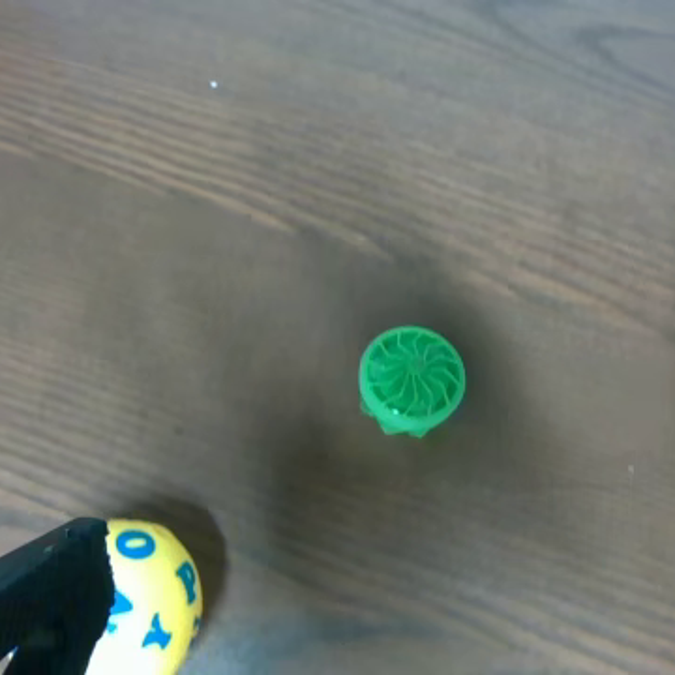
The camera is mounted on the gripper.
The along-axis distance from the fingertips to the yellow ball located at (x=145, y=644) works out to 6.6 centimetres.
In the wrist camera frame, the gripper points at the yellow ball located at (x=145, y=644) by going down.
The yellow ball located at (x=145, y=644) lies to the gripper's left.
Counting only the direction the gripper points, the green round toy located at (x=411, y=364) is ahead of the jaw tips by 18.9 centimetres.
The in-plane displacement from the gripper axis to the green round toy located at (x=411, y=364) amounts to 0.9 centimetres to the right and 6.9 centimetres down.
